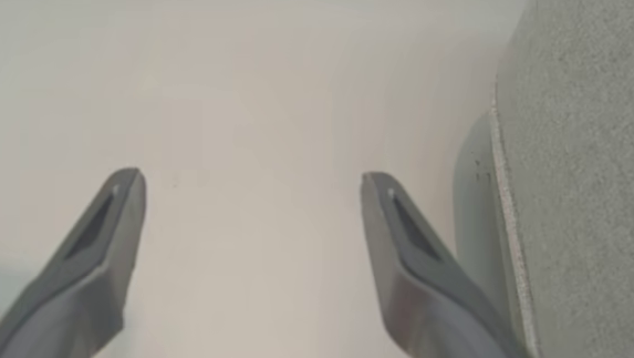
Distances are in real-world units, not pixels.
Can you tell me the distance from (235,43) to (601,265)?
36.9cm

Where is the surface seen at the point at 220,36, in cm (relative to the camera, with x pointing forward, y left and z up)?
(50.0, 9.0, 13.5)

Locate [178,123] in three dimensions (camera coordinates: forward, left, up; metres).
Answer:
(0.450, 0.117, 0.047)

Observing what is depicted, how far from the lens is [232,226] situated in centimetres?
40.9

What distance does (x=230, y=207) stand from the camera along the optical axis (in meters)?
0.416

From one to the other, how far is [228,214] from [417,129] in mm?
171

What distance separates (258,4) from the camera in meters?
0.521

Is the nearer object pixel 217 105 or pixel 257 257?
pixel 257 257

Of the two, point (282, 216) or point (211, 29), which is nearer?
point (282, 216)

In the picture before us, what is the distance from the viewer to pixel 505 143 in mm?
310

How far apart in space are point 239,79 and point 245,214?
0.132 m

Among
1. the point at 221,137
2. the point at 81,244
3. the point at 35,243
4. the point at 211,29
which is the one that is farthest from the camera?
the point at 211,29

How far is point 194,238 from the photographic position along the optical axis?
0.401 meters

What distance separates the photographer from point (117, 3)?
0.514m

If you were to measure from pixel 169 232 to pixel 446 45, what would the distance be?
0.973 feet

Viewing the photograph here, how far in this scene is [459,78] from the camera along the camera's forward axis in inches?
19.26

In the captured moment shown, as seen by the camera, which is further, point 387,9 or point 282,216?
point 387,9

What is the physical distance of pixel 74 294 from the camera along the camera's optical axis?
75 mm

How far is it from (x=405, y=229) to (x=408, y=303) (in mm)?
13

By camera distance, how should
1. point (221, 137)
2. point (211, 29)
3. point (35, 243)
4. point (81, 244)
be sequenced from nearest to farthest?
point (81, 244)
point (35, 243)
point (221, 137)
point (211, 29)

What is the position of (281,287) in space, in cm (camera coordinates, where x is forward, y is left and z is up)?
(38.9, 2.5, -7.6)

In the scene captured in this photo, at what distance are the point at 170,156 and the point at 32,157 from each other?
0.118 metres

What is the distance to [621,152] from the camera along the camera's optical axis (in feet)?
0.667
